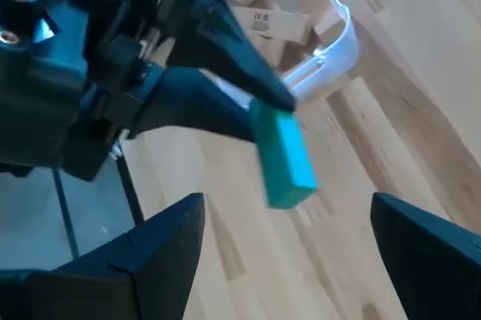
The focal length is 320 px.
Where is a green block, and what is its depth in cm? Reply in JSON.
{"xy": [290, 181], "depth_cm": 15.2}
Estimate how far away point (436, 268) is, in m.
0.073
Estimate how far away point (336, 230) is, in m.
0.338
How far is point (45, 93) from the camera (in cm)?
9.2
